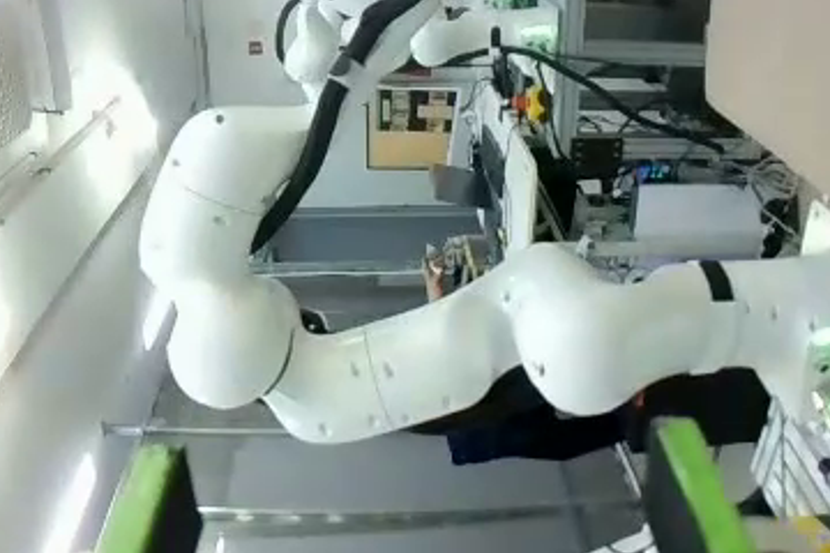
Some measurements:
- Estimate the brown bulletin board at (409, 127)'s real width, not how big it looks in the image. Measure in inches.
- 12.7 inches
